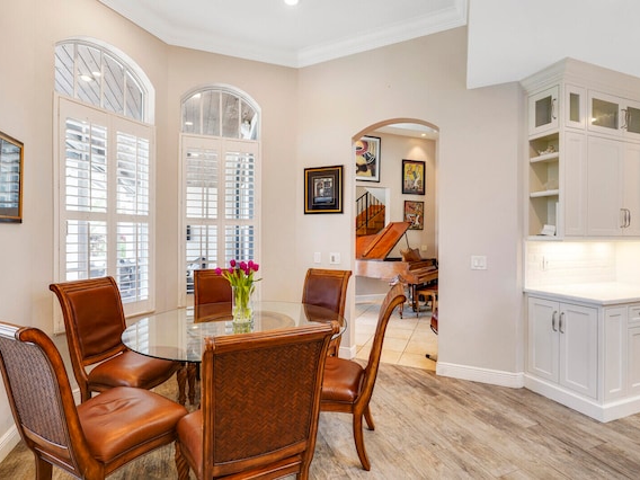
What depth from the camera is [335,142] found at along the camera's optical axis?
3960 mm

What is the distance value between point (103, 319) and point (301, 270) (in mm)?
2140

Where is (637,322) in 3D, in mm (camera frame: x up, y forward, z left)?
(-651, 2849, -2492)

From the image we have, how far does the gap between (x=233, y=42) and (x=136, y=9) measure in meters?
0.96

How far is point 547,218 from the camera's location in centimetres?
339

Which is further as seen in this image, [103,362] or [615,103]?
[615,103]

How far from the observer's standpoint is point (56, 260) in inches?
104

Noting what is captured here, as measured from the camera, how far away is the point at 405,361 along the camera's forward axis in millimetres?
3954

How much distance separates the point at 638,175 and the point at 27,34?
200 inches

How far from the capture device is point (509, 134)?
127 inches

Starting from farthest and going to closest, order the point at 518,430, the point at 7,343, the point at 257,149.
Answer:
the point at 257,149, the point at 518,430, the point at 7,343

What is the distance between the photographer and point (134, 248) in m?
3.23

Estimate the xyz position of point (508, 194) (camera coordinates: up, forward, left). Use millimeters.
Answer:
(411, 3235, -1697)

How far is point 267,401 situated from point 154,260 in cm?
252

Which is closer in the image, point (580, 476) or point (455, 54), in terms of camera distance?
point (580, 476)

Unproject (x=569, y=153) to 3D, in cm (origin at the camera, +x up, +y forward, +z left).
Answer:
(72, 303, -209)

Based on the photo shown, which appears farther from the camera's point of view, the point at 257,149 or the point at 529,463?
the point at 257,149

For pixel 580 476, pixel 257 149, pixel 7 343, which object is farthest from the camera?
pixel 257 149

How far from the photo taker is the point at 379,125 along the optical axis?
387 cm

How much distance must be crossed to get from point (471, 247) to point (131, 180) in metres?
3.22

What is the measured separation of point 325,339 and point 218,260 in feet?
8.80

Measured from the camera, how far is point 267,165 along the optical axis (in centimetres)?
401

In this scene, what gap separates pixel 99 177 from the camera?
294 centimetres
